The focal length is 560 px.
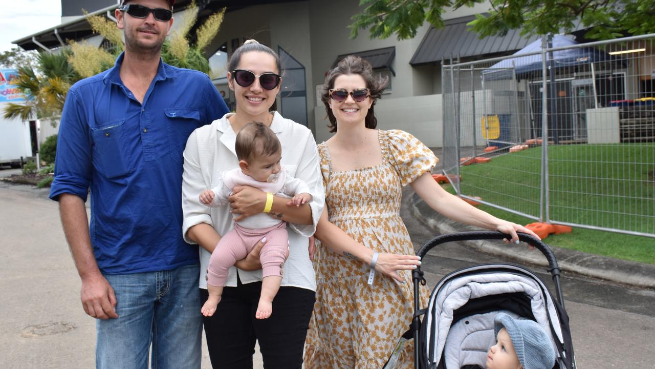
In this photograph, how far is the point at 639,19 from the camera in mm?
8672

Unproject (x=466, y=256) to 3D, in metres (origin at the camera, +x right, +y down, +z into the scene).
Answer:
(1.74, 0.90, 7.03)

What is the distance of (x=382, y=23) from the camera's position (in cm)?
776

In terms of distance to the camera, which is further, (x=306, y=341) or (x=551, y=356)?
(x=306, y=341)

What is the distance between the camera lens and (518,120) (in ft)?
28.5

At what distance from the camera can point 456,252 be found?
23.7 feet

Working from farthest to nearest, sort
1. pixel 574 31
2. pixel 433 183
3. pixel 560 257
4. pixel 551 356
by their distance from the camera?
1. pixel 574 31
2. pixel 560 257
3. pixel 433 183
4. pixel 551 356

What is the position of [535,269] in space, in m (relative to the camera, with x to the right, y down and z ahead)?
(2.36, 0.96, 6.41)

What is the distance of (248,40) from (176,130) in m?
0.53

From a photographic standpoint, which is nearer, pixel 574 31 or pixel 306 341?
pixel 306 341

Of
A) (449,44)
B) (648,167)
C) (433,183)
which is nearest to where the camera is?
(433,183)

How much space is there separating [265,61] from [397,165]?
3.25 feet

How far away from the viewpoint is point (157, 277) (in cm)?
237

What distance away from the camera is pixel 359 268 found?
2.91 m

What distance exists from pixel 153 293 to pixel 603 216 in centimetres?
674

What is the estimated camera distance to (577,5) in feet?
28.5

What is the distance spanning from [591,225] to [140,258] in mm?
6466

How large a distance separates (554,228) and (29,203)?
40.4 feet

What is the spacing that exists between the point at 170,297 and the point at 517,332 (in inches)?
57.0

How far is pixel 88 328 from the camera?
5.05 meters

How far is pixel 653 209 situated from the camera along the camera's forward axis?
712 cm

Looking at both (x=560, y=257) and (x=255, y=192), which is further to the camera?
(x=560, y=257)

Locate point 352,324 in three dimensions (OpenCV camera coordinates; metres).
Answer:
(0.13, 0.73, 2.94)
